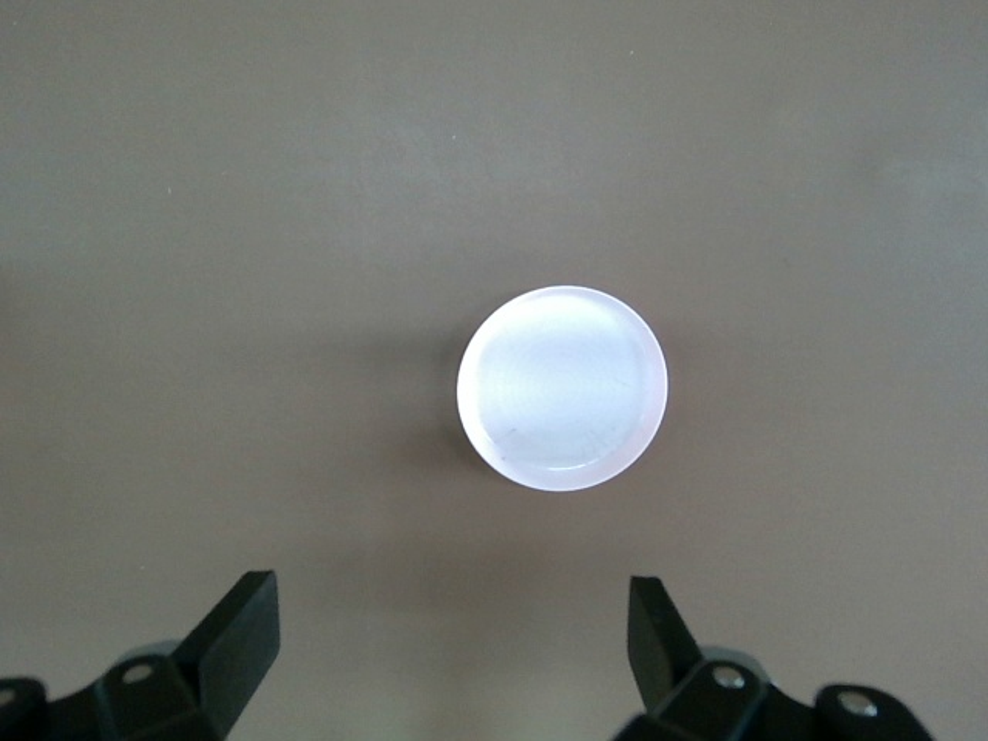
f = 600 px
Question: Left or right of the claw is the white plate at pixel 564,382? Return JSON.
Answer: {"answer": "right"}

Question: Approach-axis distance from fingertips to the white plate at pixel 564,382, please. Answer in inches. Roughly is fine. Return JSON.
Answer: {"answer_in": 15}

